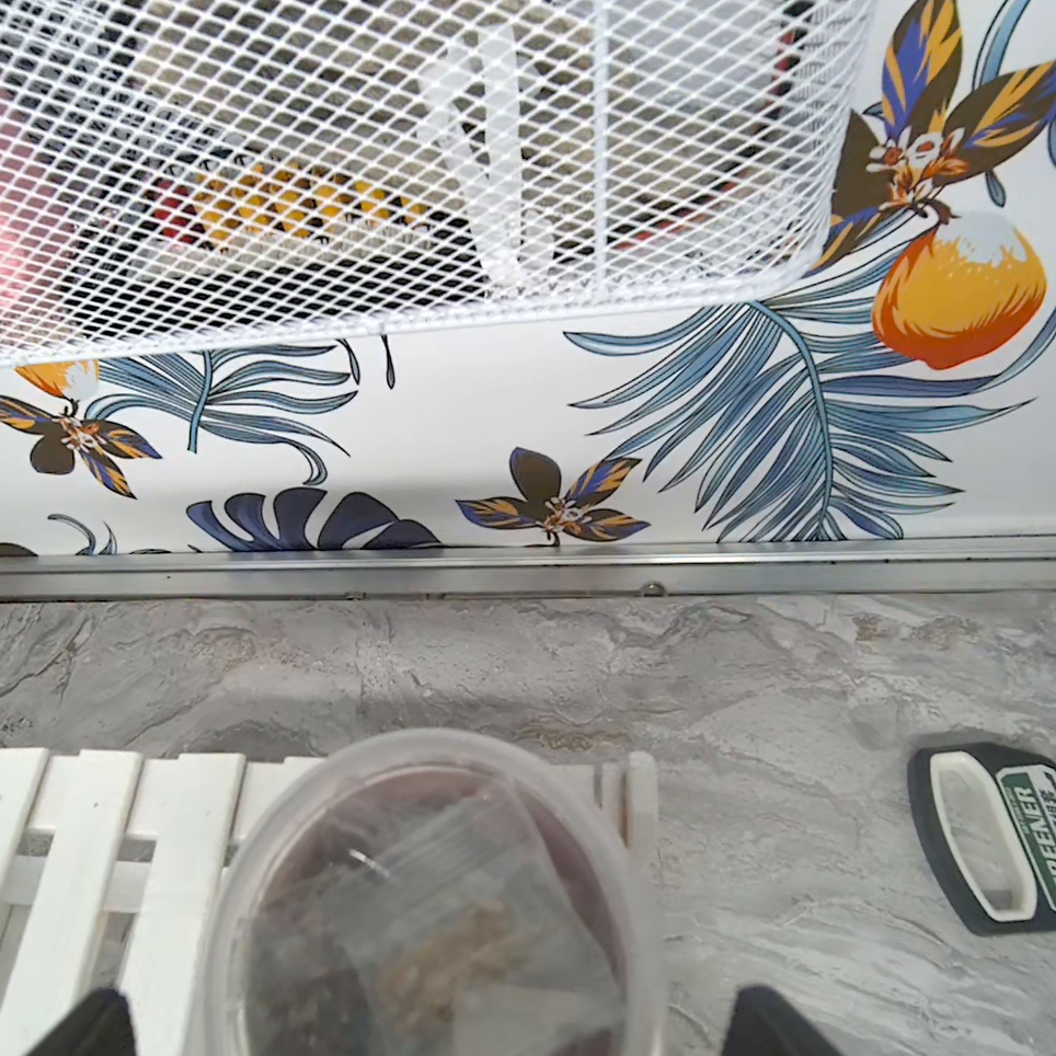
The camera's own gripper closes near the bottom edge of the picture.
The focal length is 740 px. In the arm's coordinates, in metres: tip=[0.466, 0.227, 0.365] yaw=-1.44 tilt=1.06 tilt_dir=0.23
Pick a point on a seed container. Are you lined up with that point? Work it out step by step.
Seed container: pixel (428, 971)
Spot straight below the gripper: (451, 1041)
Offset right in the picture: about -0.003 m
Offset up in the picture: about 0.008 m
Picture right, in the arm's axes = (cos(yaw), sin(yaw)) = (cos(-1.44), sin(-1.44)) = (0.130, -0.991)
Picture up, in the arm's axes = (-sin(yaw), cos(yaw)) = (0.991, 0.130)
Move = offset right * picture right + offset up * picture up = -0.003 * (0.130, -0.991) + 0.008 * (0.991, 0.130) = (0.008, 0.004) m
Target = tip + move = (0.466, 0.227) + (0.008, 0.004) = (0.474, 0.231) m
Distance to move = sqrt(0.008^2 + 0.004^2) = 0.009 m
Lined up (within 0.02 m)? 0.009 < 0.02, so yes
